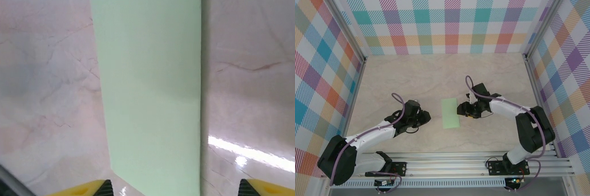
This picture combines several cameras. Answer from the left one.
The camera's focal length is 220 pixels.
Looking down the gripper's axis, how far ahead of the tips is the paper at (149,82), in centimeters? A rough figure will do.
7
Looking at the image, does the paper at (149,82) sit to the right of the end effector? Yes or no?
no
